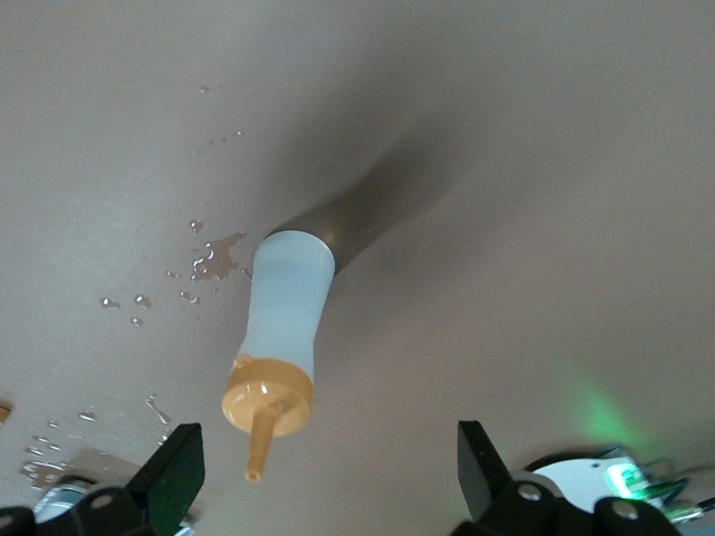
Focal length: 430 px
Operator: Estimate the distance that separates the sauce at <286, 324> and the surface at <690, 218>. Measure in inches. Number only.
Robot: 13.8
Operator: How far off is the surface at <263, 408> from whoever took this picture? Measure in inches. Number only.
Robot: 9.7
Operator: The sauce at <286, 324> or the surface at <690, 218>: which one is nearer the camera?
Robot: sauce at <286, 324>
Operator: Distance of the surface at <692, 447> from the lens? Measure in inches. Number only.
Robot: 22.3
